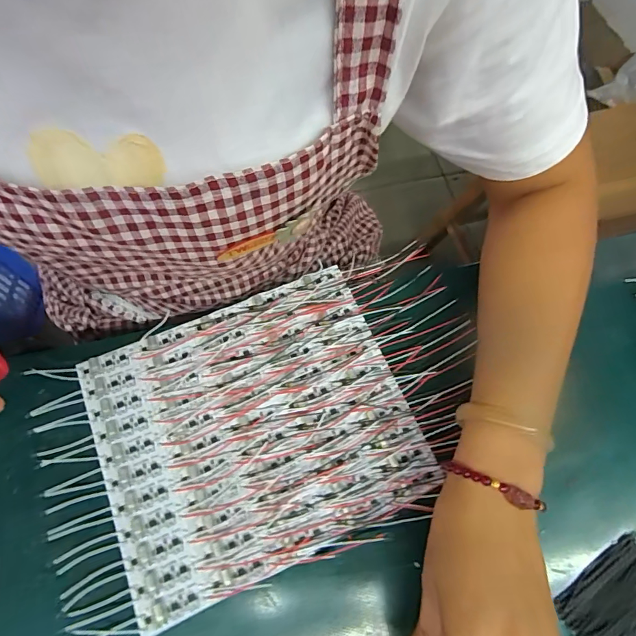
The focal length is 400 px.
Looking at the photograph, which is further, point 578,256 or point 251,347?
point 251,347

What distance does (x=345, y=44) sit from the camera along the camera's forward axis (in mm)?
184

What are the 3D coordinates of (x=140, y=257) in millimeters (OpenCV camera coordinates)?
(-113, -40, 257)

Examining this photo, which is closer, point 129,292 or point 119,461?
point 119,461

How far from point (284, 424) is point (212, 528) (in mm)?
86

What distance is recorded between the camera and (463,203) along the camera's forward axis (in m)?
1.042

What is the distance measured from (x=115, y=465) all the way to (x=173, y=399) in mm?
61

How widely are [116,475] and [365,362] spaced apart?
0.208 m

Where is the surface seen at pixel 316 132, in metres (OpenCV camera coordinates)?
(-0.001, -0.098, 0.210)

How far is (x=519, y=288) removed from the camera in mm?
294

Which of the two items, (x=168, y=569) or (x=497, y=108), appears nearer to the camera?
(x=497, y=108)

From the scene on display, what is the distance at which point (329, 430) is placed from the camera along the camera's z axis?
1.065 ft

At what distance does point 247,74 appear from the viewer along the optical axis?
0.596 ft

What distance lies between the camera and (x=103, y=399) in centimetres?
31.9

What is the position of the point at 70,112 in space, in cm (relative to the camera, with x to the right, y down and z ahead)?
(-11.3, -9.5, 18.2)

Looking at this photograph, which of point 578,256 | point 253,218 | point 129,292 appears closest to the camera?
point 253,218

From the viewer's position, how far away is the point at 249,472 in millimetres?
309

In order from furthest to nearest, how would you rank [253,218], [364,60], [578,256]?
[578,256]
[253,218]
[364,60]

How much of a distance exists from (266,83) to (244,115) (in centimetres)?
1.8

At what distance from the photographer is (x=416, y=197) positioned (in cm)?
128.6

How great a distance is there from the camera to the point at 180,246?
243 millimetres

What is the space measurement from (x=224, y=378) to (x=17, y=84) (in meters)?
0.224

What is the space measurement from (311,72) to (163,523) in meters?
0.305
